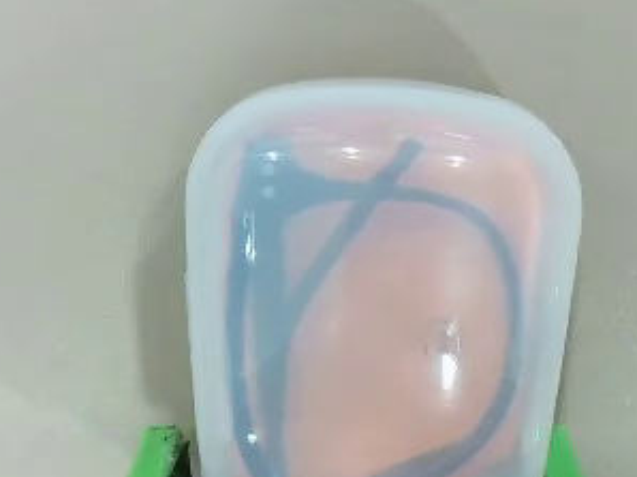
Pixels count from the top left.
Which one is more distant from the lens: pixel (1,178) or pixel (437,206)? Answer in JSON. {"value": "pixel (1,178)"}
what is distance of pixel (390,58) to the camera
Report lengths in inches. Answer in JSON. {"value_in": 5.1}
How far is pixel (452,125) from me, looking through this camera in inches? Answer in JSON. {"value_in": 4.5}
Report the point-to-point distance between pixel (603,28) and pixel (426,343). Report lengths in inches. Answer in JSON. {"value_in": 2.5}
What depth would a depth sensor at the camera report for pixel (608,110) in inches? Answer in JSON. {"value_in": 5.1}
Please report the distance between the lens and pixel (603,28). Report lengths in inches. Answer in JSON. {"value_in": 4.9}
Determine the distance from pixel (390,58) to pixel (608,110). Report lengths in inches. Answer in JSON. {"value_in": 1.6}
